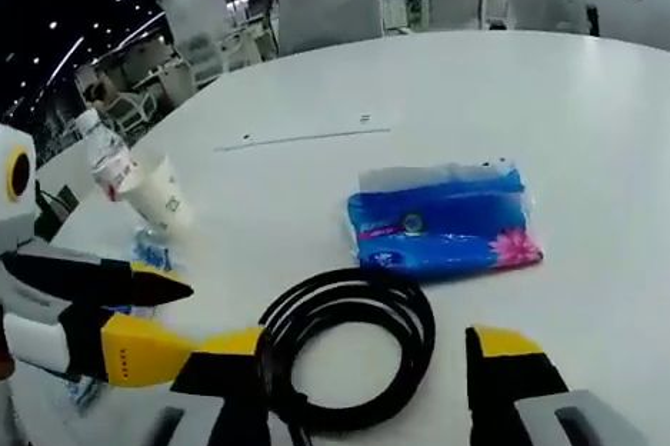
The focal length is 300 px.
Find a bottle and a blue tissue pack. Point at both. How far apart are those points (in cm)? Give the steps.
Bottle: at (109, 160), depth ~ 26.2 cm
Blue tissue pack: at (446, 226), depth ~ 22.0 cm
Offset across the image ~ 37.1 cm
Depth offset = 26.2 - 22.0 = 4.2 cm
Total distance = sqrt(offset across the image**2 + depth offset**2) = sqrt(37.1**2 + 4.2**2) = 37.3 cm
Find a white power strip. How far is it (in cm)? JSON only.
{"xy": [307, 135], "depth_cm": 42.5}
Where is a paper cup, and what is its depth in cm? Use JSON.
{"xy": [167, 195], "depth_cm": 28.7}
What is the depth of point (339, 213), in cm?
28.6
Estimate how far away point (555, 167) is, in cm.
26.9
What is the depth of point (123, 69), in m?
3.643
